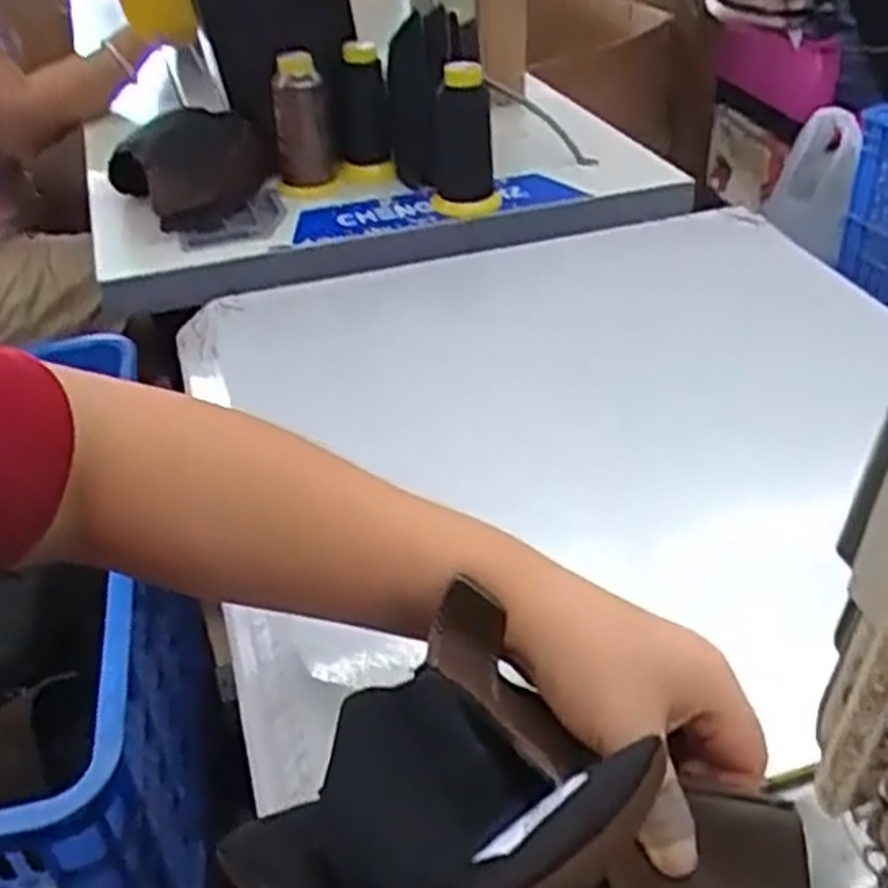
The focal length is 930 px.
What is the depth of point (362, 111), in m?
0.813
